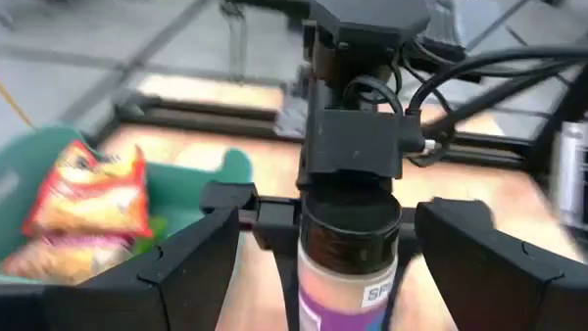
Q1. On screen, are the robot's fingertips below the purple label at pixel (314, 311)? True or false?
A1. False.

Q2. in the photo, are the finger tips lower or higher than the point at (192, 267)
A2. In the photo, the finger tips appear higher than the point at (192, 267).

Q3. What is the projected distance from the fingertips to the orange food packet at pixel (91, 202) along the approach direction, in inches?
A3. About 8.1in.

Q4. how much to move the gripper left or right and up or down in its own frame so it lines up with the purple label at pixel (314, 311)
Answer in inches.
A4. Shift 0.1in left and 2.5in down.

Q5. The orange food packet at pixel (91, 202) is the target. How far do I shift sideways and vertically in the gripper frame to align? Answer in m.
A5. You'd move 0.231m left and 0.105m down.

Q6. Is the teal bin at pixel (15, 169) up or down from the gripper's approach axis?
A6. It's down.

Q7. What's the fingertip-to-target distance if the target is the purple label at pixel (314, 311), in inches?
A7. Approximately 2.6in.

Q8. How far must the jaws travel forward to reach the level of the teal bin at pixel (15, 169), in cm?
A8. Approximately 22.0cm.

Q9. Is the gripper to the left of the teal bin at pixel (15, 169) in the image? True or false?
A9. False

